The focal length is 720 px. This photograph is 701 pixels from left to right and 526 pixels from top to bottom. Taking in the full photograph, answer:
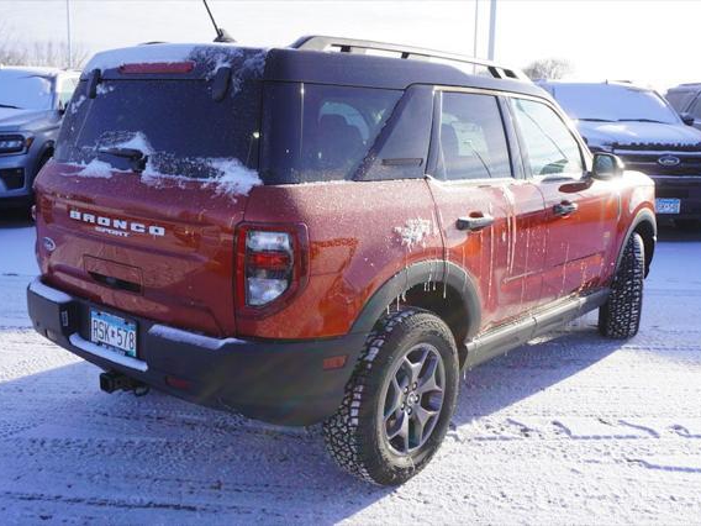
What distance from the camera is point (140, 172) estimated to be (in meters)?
2.98

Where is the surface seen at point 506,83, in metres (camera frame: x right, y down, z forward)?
(0.85, -0.98, 3.97)

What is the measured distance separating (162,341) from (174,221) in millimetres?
468

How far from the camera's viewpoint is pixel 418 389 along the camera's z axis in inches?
128

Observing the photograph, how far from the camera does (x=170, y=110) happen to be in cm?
297

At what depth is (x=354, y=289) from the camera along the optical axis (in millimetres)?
2805

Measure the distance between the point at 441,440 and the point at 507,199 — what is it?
125 centimetres

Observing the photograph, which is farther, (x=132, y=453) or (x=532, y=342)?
(x=532, y=342)

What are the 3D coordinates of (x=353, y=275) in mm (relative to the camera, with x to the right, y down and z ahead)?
(12, 50, 2789)

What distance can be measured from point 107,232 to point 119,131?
1.53 feet

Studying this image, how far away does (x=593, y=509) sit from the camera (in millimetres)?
3034

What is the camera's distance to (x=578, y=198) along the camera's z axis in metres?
4.37

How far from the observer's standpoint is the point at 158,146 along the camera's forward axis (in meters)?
2.97

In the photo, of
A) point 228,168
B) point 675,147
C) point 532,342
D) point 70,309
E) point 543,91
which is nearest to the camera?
point 228,168

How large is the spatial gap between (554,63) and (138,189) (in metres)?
65.1

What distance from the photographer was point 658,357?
16.3 feet

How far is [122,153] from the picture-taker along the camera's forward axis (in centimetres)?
306

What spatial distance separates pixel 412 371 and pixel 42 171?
2.06m

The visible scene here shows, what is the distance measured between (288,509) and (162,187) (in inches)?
55.4

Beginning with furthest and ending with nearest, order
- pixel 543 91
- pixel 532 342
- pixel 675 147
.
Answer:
pixel 675 147
pixel 532 342
pixel 543 91

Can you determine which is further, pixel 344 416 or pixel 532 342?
pixel 532 342

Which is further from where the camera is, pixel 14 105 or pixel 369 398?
pixel 14 105

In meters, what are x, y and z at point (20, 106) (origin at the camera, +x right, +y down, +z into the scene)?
(-4.27, -2.02, 9.31)
